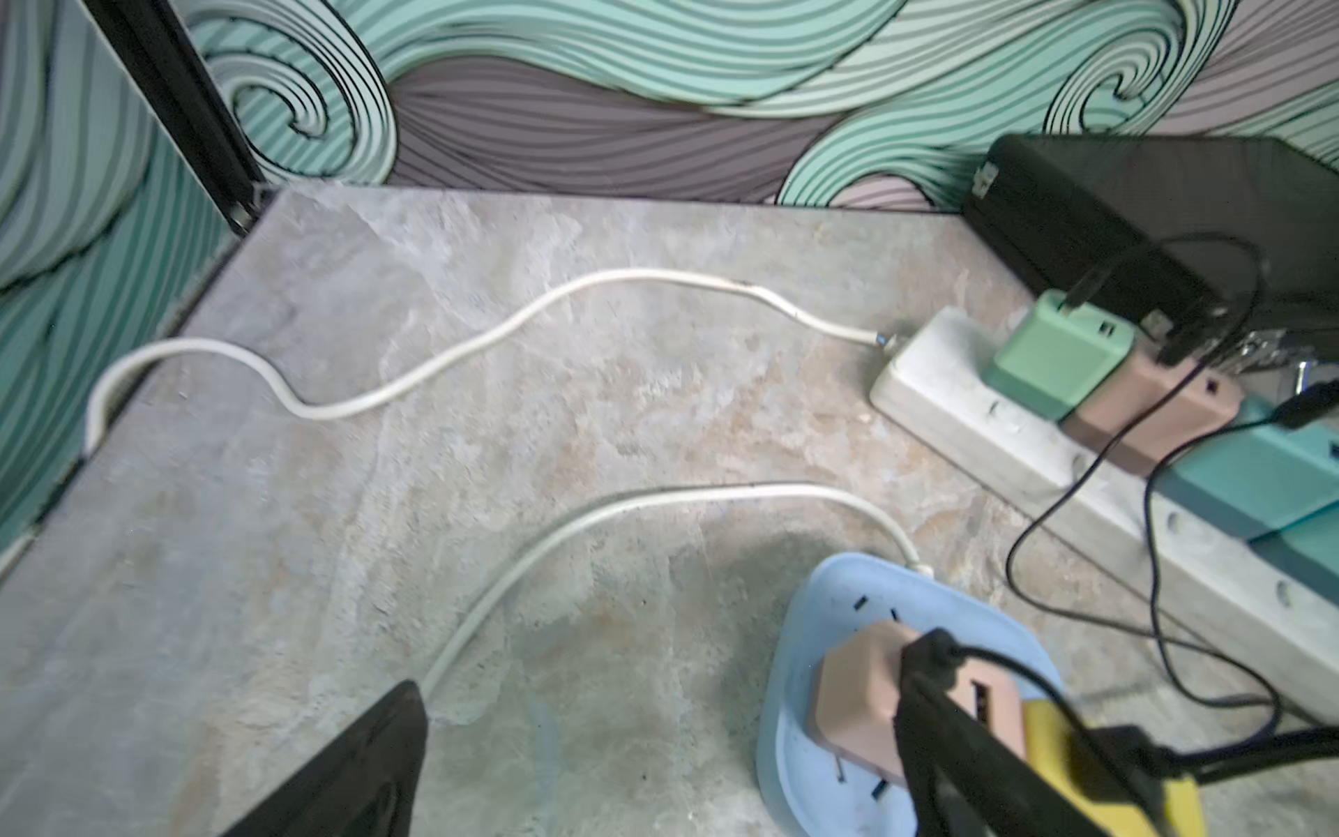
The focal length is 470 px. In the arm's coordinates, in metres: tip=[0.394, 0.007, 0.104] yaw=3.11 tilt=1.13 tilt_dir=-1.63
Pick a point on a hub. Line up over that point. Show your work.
Hub: pixel (832, 595)
Where the gripper would land: (645, 747)
Gap right in the picture: about 0.072 m
Gap up in the picture: about 0.045 m
Picture right, in the arm's axes = (cos(yaw), sin(yaw)) = (cos(3.11), sin(3.11)) = (-1.000, 0.032)
Picture up, in the arm's axes = (-sin(yaw), cos(yaw)) = (-0.032, -1.000)
Move = gap right * picture right + gap up * picture up = 0.072 * (-1.000, 0.032) + 0.045 * (-0.032, -1.000) = (-0.073, -0.043) m
Target = tip + move = (0.394, 0.007) + (-0.073, -0.043) = (0.321, -0.036) m
Distance to move = sqrt((-0.073)^2 + (-0.043)^2) = 0.085 m
Lined up already (within 0.02 m)? 0.085 >= 0.02, so no
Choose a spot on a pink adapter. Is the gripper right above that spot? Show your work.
Pink adapter: pixel (854, 695)
Where the gripper would land: (645, 747)
Gap right in the picture: about 0.053 m
Gap up in the picture: about 0.005 m
Picture right, in the arm's axes = (cos(yaw), sin(yaw)) = (cos(3.11), sin(3.11)) = (-1.000, 0.032)
Picture up, in the arm's axes = (-sin(yaw), cos(yaw)) = (-0.032, -1.000)
Move = gap right * picture right + gap up * picture up = 0.053 * (-1.000, 0.032) + 0.005 * (-0.032, -1.000) = (-0.053, -0.003) m
Target = tip + move = (0.394, 0.007) + (-0.053, -0.003) = (0.341, 0.004) m
Distance to move = sqrt((-0.053)^2 + (-0.003)^2) = 0.053 m
Lined up (within 0.02 m)? 0.053 >= 0.02, so no
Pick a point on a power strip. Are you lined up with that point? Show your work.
Power strip: pixel (955, 406)
Where the gripper would land: (645, 747)
Gap right in the picture: about 0.156 m
Gap up in the picture: about 0.137 m
Picture right, in the arm's axes = (cos(yaw), sin(yaw)) = (cos(3.11), sin(3.11)) = (-1.000, 0.032)
Picture up, in the arm's axes = (-sin(yaw), cos(yaw)) = (-0.032, -1.000)
Move = gap right * picture right + gap up * picture up = 0.156 * (-1.000, 0.032) + 0.137 * (-0.032, -1.000) = (-0.160, -0.132) m
Target = tip + move = (0.394, 0.007) + (-0.160, -0.132) = (0.234, -0.125) m
Distance to move = sqrt((-0.160)^2 + (-0.132)^2) = 0.207 m
Lined up (within 0.02 m)? 0.207 >= 0.02, so no
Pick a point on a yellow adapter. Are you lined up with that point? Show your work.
Yellow adapter: pixel (1050, 732)
Where the gripper would land: (645, 747)
Gap right in the picture: about 0.098 m
Gap up in the picture: about -0.004 m
Picture right, in the arm's axes = (cos(yaw), sin(yaw)) = (cos(3.11), sin(3.11)) = (-1.000, 0.032)
Picture up, in the arm's axes = (-sin(yaw), cos(yaw)) = (-0.032, -1.000)
Move = gap right * picture right + gap up * picture up = 0.098 * (-1.000, 0.032) + (-0.004) * (-0.032, -1.000) = (-0.098, 0.007) m
Target = tip + move = (0.394, 0.007) + (-0.098, 0.007) = (0.296, 0.014) m
Distance to move = sqrt((-0.098)^2 + 0.007^2) = 0.098 m
Lined up (within 0.02 m)? 0.098 >= 0.02, so no
